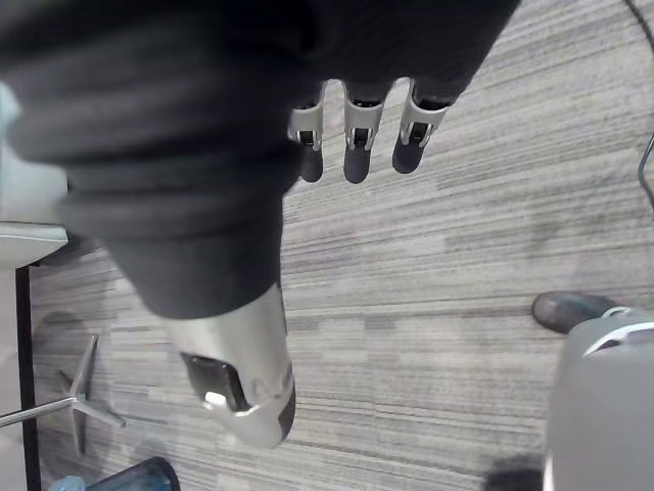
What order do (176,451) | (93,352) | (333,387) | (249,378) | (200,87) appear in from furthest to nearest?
(93,352)
(176,451)
(333,387)
(249,378)
(200,87)

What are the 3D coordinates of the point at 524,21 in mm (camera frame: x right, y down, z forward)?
(363, -406, 534)

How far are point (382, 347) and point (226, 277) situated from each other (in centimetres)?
61.9

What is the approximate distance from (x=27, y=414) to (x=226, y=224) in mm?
1377

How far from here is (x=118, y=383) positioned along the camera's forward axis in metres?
1.083

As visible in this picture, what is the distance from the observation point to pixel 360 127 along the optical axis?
0.137 meters

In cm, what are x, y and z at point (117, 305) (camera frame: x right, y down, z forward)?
(-70.8, 17.6, 110.7)

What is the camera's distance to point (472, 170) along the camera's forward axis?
22.00 inches

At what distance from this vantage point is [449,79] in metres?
0.062

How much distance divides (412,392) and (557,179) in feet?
1.465

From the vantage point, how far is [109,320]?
3.695 feet

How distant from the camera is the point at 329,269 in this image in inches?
27.26

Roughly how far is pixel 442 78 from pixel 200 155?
1.93 inches

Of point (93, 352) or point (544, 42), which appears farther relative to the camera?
point (93, 352)

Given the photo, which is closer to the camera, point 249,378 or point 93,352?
point 249,378

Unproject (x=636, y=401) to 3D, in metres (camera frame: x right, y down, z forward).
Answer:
(0.182, 0.083, 0.171)

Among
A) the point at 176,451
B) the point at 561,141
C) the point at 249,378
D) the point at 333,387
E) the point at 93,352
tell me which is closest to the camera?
the point at 249,378

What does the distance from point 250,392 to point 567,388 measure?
259 millimetres

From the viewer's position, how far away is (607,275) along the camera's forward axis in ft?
1.520

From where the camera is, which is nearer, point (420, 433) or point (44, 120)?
point (44, 120)

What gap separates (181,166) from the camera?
0.044 m

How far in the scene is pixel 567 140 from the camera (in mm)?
495

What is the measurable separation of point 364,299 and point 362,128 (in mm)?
537
